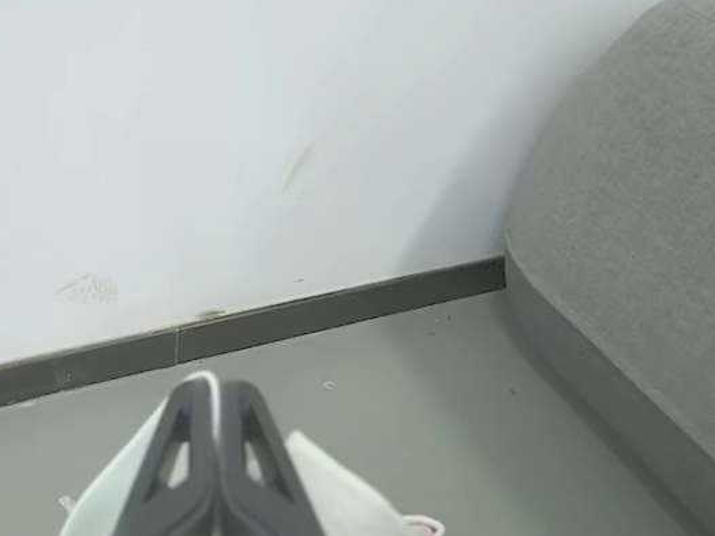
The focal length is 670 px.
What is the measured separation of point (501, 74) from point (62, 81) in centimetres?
33.7

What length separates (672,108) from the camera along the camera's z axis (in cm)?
47.3

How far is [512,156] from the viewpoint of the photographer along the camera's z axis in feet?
2.088

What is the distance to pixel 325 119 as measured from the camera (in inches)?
20.17

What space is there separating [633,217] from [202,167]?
298 millimetres

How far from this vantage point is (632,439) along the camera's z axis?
22.30 inches

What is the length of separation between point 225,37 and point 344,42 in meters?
0.087

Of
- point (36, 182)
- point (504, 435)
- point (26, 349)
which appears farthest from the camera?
point (504, 435)

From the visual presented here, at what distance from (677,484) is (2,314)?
1.722ft

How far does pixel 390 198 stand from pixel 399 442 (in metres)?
0.209

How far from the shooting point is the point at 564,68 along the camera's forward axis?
0.593 metres

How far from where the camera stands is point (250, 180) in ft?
1.693

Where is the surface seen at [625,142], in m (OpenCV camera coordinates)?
(0.178, -0.083, 0.500)

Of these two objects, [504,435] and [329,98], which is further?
[504,435]

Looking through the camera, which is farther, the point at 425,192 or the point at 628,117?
the point at 425,192

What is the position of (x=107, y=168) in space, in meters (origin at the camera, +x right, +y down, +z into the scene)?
(-0.171, -0.069, 0.450)

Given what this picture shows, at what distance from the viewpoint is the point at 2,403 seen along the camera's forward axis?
0.527m

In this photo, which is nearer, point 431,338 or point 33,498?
point 33,498

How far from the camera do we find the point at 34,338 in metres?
0.510

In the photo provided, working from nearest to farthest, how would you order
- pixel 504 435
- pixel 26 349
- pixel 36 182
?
1. pixel 36 182
2. pixel 26 349
3. pixel 504 435

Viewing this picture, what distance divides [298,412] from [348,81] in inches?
10.87

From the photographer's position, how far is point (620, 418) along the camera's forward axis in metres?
0.566

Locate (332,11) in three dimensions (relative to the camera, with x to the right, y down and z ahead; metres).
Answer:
(-0.017, -0.168, 0.459)
